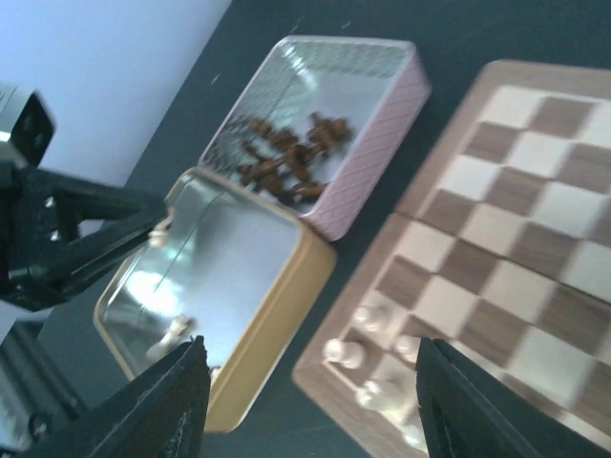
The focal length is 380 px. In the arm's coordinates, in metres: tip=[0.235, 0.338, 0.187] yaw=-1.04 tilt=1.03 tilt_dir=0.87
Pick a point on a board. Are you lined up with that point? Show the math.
Board: at (489, 262)
Where the gripper would land, going straight down: (442, 397)
Gap right in the picture ≈ 0.040 m
Gap up in the picture ≈ 0.075 m
Picture right, in the arm's axes = (cos(yaw), sin(yaw)) = (cos(-1.04), sin(-1.04)) = (0.506, -0.862)
Picture up, in the arm's axes = (-sin(yaw), cos(yaw)) = (0.862, 0.506)
Move = gap right × picture right + gap up × picture up = 0.040 × (0.506, -0.862) + 0.075 × (0.862, 0.506) = (0.085, 0.003) m
Goal = tip + move = (0.235, 0.338) + (0.085, 0.003) = (0.320, 0.341) m
Length of the move = √(0.085² + 0.003²) = 0.085 m
Lined up (within 0.02 m)? 0.085 ≥ 0.02, so no
